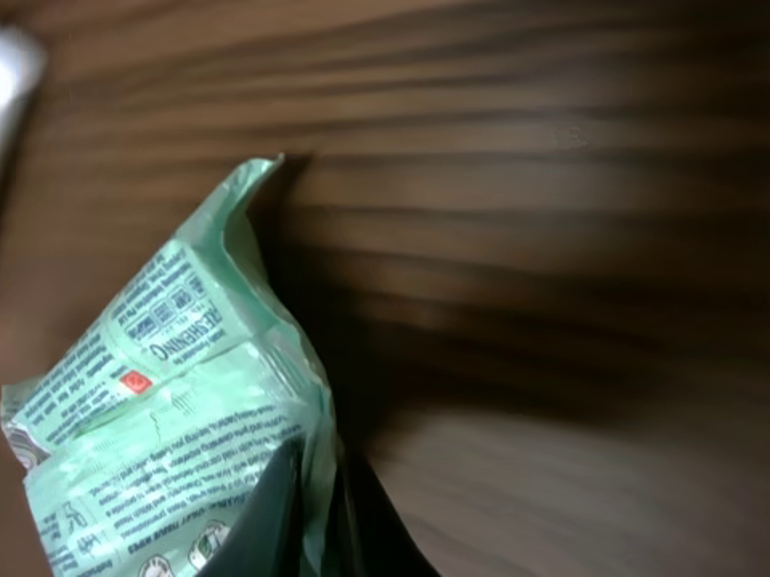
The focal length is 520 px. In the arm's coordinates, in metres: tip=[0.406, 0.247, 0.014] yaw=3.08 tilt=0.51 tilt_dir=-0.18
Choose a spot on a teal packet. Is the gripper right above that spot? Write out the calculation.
Teal packet: at (151, 425)
Spot straight below the gripper: (365, 417)
Offset right in the image ~ -0.034 m
Offset up in the image ~ 0.003 m
Image right, in the arm's axes = (cos(yaw), sin(yaw)) = (cos(3.08), sin(3.08)) = (-0.998, 0.062)
Image up, in the arm's axes = (-sin(yaw), cos(yaw)) = (-0.062, -0.998)
Move = offset right * image right + offset up * image up = -0.034 * (-0.998, 0.062) + 0.003 * (-0.062, -0.998) = (0.034, -0.005) m
Target = tip + move = (0.406, 0.247) + (0.034, -0.005) = (0.440, 0.242) m
Distance to move = sqrt(0.034**2 + (-0.005)**2) = 0.034 m
Lined up (within 0.02 m)? 0.034 >= 0.02, so no
